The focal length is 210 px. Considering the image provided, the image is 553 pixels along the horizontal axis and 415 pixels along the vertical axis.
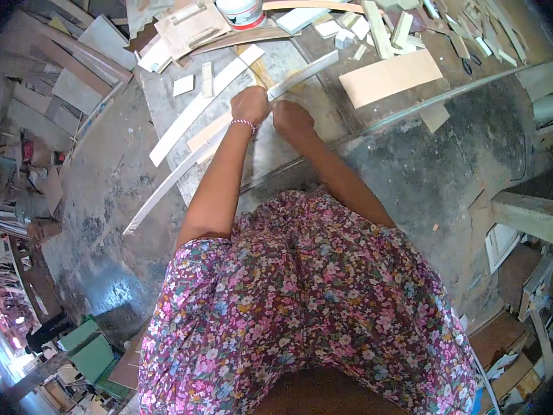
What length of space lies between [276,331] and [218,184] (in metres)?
0.19

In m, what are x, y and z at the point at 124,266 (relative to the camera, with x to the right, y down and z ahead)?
(-1.718, 0.676, 1.879)

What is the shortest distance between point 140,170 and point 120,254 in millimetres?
1060

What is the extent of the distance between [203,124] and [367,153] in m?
1.07

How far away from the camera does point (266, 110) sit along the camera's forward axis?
1.213ft

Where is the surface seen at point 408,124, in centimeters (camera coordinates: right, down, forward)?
(92.4, -58.0, 118.8)

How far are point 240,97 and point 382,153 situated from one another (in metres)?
1.15

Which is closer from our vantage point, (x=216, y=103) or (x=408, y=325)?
(x=408, y=325)

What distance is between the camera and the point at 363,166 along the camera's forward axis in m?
1.24

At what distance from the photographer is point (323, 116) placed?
0.43m

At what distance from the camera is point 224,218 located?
10.70 inches

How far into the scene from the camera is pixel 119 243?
1.80 m

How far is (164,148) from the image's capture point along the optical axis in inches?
19.79

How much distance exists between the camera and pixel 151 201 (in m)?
0.47

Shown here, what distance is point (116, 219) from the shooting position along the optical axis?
5.708 feet

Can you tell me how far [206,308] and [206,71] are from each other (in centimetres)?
52.9

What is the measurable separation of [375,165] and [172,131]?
1.17 metres

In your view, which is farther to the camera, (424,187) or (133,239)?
(133,239)

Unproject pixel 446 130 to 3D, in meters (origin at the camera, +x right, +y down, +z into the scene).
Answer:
(1.291, -0.581, 1.147)

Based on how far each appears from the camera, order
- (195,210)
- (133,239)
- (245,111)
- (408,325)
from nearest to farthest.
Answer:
(408,325) → (195,210) → (245,111) → (133,239)

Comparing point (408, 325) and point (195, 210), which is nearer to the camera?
point (408, 325)

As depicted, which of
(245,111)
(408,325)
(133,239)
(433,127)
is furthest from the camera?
(133,239)

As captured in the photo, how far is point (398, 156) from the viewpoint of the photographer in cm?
119.9
